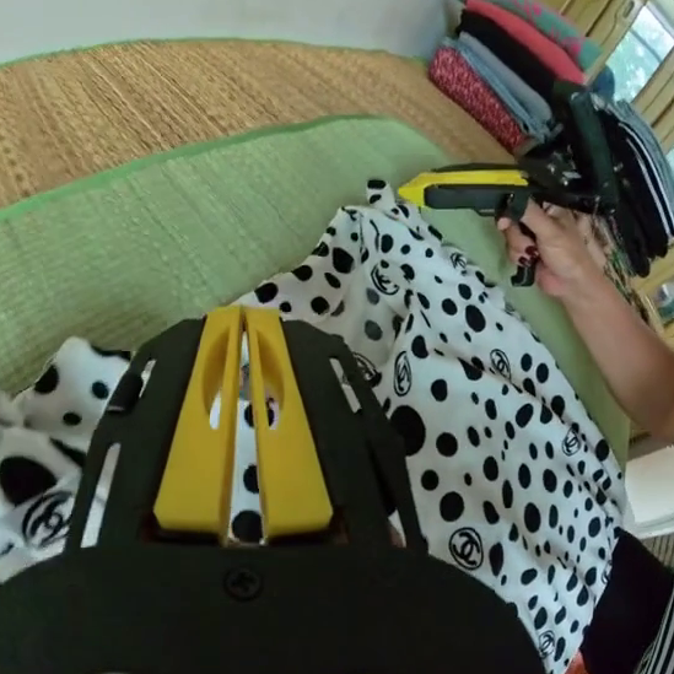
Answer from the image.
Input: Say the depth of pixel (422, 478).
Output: 24.9 centimetres
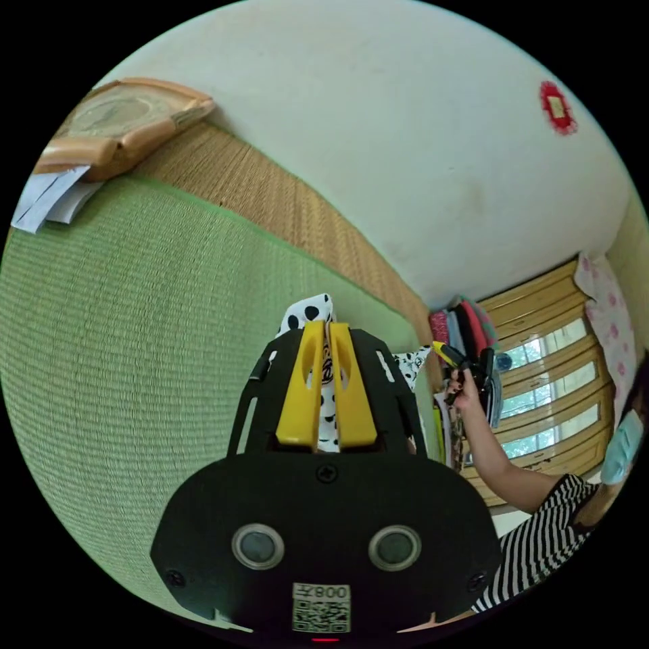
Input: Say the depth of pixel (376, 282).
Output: 57.4 centimetres
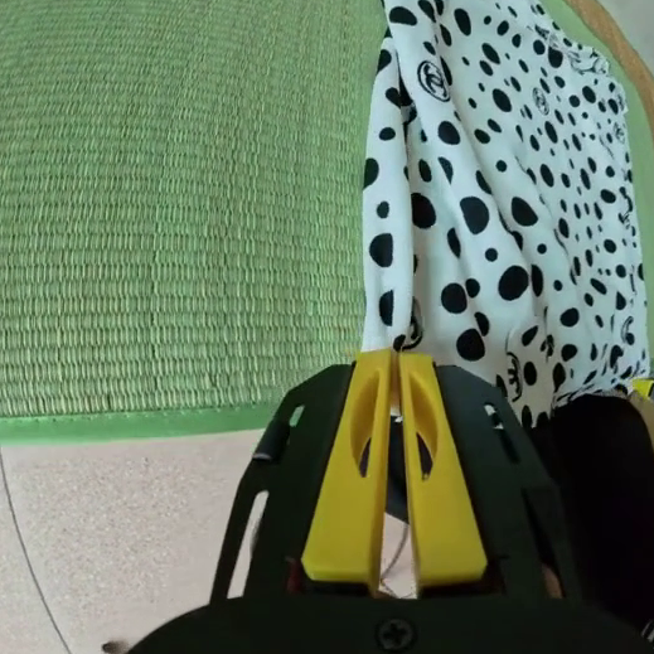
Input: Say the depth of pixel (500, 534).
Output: 5.7 centimetres
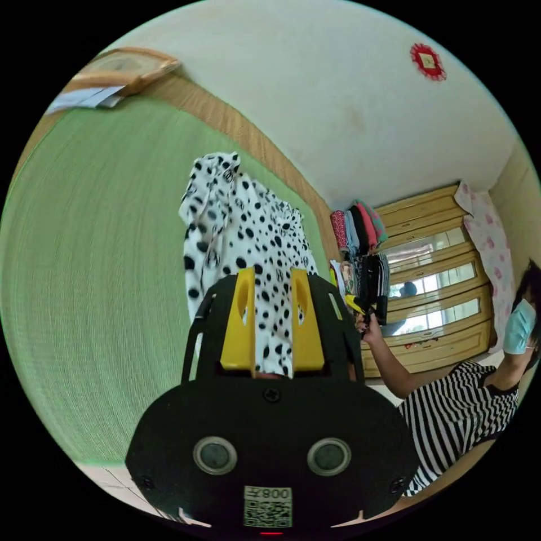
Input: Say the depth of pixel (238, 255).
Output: 31.4 centimetres
